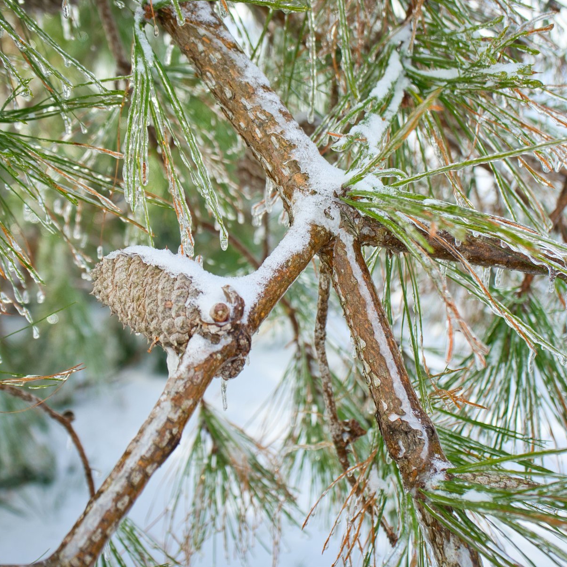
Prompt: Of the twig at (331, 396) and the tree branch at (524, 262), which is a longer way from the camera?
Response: The twig

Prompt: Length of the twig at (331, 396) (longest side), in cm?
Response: About 18.7 centimeters

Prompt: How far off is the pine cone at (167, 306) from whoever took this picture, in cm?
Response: About 30.2 centimeters

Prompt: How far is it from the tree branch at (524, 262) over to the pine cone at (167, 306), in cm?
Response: About 19.6 centimeters

